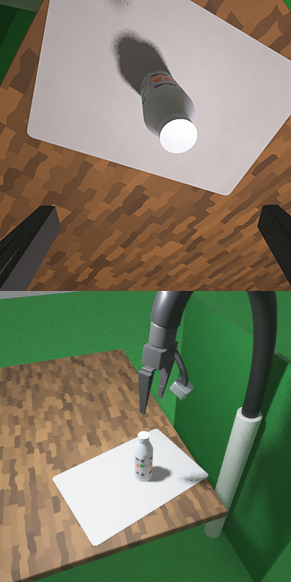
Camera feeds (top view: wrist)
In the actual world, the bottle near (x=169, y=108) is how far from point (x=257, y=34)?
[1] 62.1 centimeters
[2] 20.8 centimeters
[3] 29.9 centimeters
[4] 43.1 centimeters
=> [2]
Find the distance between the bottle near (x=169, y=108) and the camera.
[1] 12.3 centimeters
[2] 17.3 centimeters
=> [2]
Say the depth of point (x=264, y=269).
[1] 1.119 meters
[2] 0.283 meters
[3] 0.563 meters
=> [3]
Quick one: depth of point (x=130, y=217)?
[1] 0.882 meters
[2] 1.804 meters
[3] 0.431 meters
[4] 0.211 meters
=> [3]
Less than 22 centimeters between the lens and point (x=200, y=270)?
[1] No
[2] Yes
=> [1]
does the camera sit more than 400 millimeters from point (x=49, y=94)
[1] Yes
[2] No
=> [2]
